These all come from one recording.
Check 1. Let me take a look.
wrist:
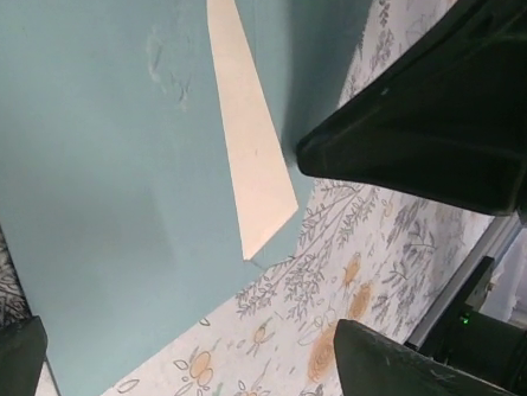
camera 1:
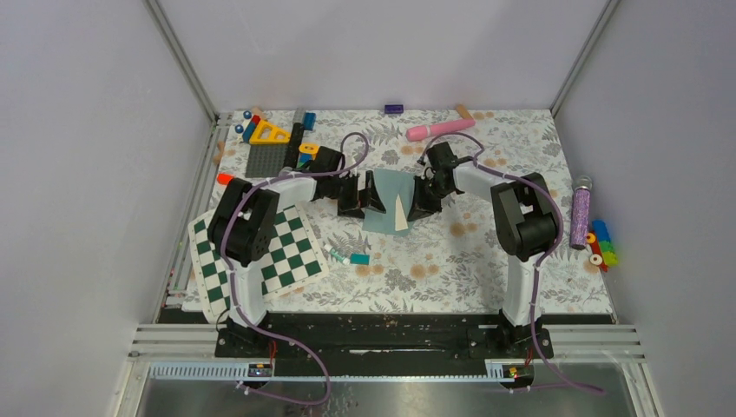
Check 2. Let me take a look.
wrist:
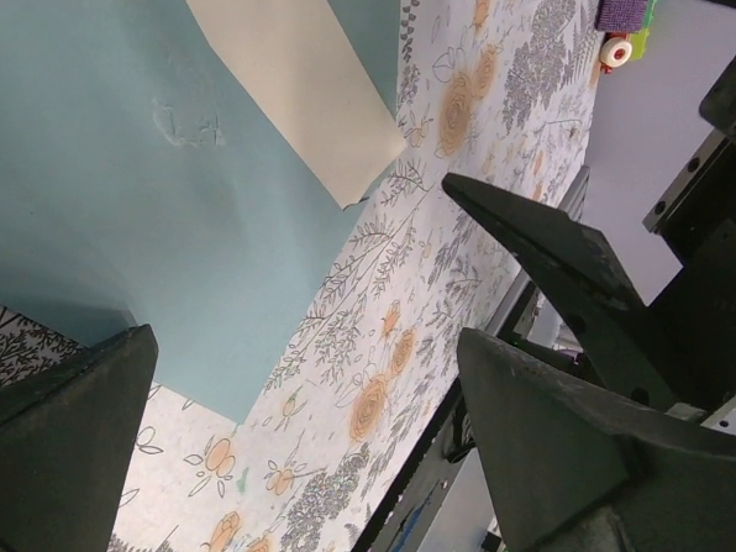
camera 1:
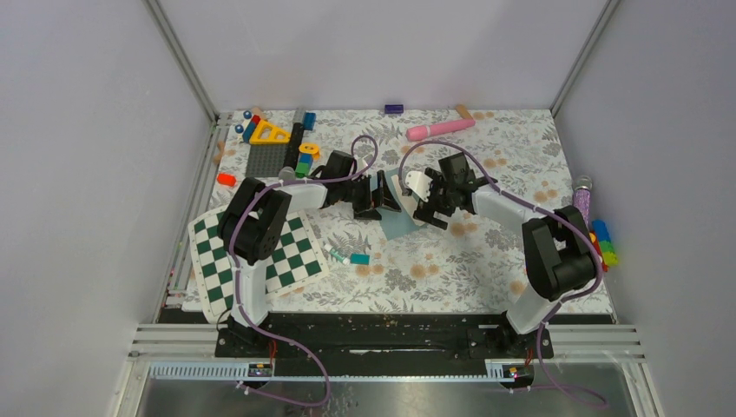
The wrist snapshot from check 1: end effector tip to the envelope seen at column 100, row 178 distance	0.05 meters
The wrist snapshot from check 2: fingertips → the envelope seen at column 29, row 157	0.08 meters
